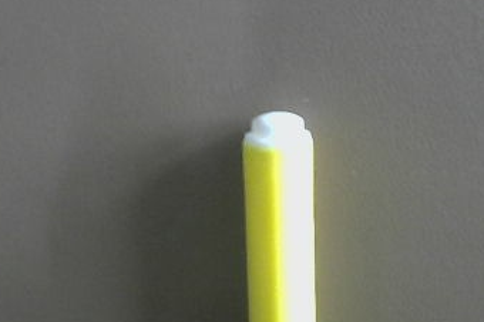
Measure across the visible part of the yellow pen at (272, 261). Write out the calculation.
Physical size ≈ 1.5 cm
Opposite edges: (248, 262), (314, 261)
Size in pixels = √((314 − 248)² + (262 − 261)²) = 66 px
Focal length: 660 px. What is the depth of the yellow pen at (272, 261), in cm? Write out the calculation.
Distance = focal length × physical size / size in pixels = 660 × 1.5 / 66 = 15.0 cm
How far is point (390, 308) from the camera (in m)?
0.163
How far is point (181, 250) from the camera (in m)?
0.164
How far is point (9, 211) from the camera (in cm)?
16.4
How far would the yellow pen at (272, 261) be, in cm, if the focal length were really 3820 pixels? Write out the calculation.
Distance = focal length × physical size / size in pixels = 3820 × 1.5 / 66 = 86.8 cm
